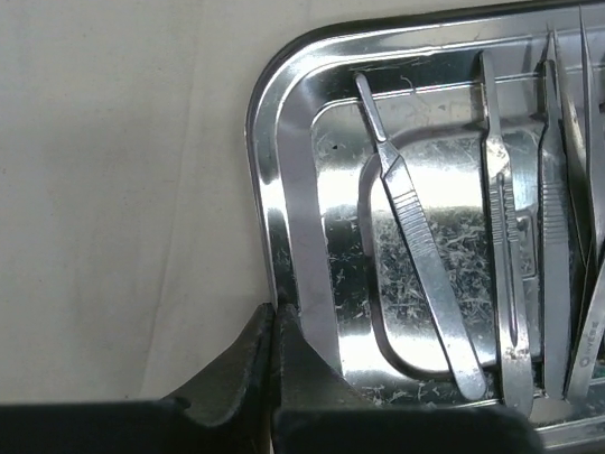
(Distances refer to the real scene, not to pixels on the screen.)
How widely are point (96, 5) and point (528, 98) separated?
0.156 metres

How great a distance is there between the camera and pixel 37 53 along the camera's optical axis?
0.470ft

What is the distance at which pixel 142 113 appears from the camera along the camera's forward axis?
0.484ft

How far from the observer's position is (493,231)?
6.59 inches

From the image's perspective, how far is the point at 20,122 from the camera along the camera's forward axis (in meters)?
0.145

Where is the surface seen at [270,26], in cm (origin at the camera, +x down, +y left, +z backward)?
(-6.8, 1.1, -14.9)

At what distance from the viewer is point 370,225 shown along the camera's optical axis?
0.545ft

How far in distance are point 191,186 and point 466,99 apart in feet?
0.348

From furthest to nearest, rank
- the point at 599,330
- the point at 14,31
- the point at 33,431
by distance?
the point at 599,330
the point at 14,31
the point at 33,431

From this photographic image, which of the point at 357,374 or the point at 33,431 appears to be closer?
the point at 33,431

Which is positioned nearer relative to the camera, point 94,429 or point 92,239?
point 94,429

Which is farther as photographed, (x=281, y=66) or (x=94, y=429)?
(x=281, y=66)

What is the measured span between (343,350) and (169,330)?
6.5cm

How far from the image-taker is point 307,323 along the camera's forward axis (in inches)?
6.46

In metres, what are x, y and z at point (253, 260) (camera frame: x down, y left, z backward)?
(0.012, 0.018, -0.160)

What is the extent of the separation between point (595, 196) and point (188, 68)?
0.157m

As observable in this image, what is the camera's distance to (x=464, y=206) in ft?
0.548

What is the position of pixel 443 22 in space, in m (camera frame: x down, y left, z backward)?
(-0.074, -0.051, -0.158)

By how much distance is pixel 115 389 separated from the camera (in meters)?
0.154

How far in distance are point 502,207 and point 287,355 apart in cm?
11.2

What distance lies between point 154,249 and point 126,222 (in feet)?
0.043

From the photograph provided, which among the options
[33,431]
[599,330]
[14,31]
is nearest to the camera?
[33,431]

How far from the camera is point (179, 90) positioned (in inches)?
5.82
